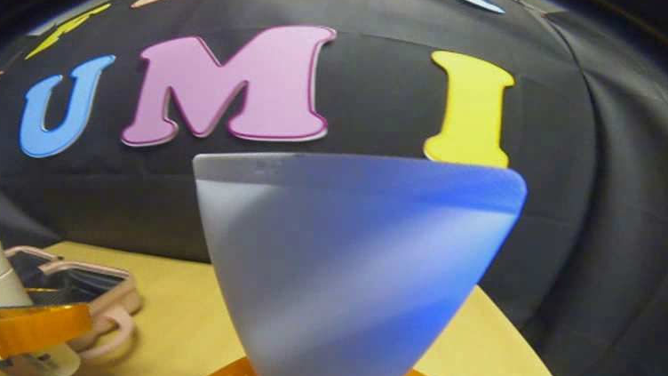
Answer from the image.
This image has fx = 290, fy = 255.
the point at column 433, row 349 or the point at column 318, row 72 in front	the point at column 433, row 349
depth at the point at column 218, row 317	0.339 m
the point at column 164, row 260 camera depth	0.508 m
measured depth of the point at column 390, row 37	0.431 m
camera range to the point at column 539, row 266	0.517 m
